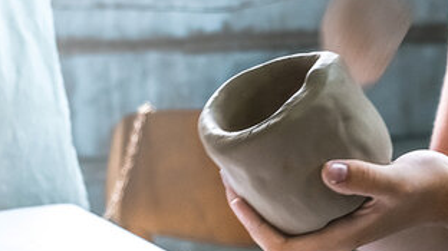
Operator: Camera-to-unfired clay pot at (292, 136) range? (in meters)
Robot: Somewhere near 1.16 meters.
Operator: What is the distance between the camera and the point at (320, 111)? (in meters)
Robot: Depth: 1.16 meters.
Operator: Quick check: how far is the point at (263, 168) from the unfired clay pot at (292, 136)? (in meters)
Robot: Estimated: 0.03 meters.
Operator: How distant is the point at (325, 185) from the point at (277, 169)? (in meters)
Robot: Close to 0.04 meters.
